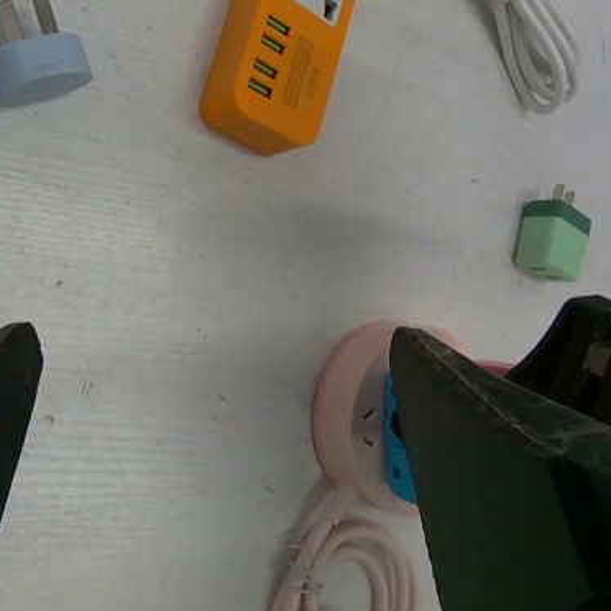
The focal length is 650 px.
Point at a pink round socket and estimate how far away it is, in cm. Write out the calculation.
Pixel: (349, 401)
Endpoints: (356, 330), (365, 499)
Size in the image = √((365 - 356)² + (499 - 330)²) = 169 px
Actual size ≈ 8.5 cm
Depth = focal length · actual size / size in the image = 650 · 8.5 / 169 = 32.7 cm
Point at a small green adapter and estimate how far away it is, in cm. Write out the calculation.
Pixel: (555, 230)
Endpoints: (545, 279), (563, 186)
Size in the image = √((563 - 545)² + (279 - 186)²) = 95 px
Actual size ≈ 6.4 cm
Depth = focal length · actual size / size in the image = 650 · 6.4 / 95 = 43.8 cm
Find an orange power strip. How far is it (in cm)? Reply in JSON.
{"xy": [271, 78], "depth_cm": 28.9}
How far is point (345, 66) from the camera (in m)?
0.349
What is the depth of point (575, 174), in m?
0.463
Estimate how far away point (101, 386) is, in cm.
27.7
